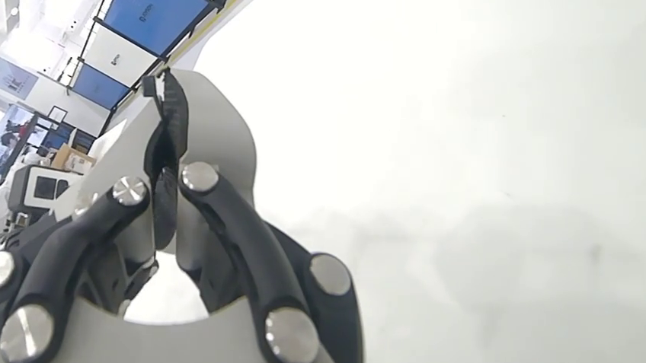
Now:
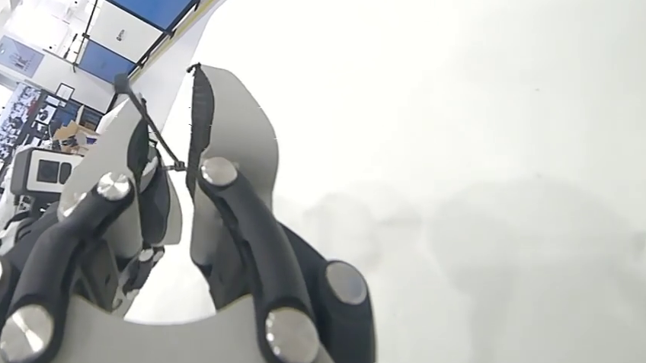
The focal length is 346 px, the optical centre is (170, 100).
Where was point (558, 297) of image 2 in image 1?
[537, 307]
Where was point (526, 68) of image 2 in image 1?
[500, 94]
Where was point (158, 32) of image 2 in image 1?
[153, 57]
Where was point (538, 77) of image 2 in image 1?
[511, 102]
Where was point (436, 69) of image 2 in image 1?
[420, 95]
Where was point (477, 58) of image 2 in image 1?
[456, 84]
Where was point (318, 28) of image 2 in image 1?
[310, 56]
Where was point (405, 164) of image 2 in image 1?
[393, 184]
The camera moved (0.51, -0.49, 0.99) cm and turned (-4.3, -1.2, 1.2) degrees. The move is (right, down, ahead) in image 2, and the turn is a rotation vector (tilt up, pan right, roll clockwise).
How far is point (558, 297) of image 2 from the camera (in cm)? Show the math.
In image 1: (537, 307)
Lens distortion: small
Corrected for the turn = (537, 307) rotated by (4.3, 1.2, -1.2) degrees = (541, 270)
Parallax in y = 270 - 297 = -27 px
Pixels from centre = 270 - 100 = 170 px
Depth = (focal length * move down - pixels from centre * move ahead) / parallax = (346 * (-0.49) - 170 * 0.99) / (-27) = (-169.54 - 168.3) / (-27) = -337.84 / (-27) = 12.5 cm
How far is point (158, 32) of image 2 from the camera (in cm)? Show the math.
In image 1: (153, 57)
Lens distortion: small
Corrected for the turn = (153, 57) rotated by (4.3, 1.2, -1.2) degrees = (159, 31)
Parallax in x = 159 - 158 = 1 px, too small to triangulate
Depth ≈ 433.4 cm
